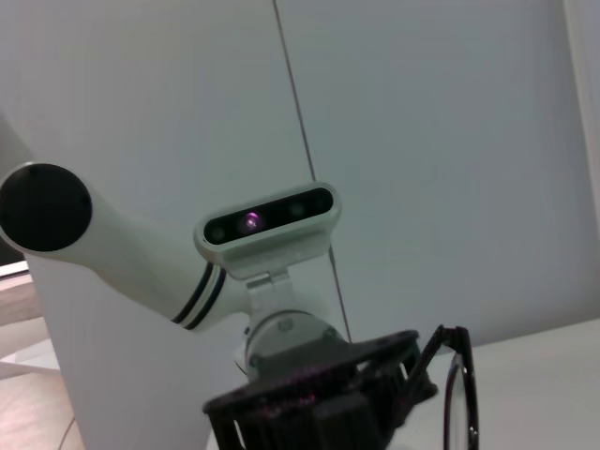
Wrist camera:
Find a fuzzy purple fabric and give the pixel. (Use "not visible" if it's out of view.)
not visible
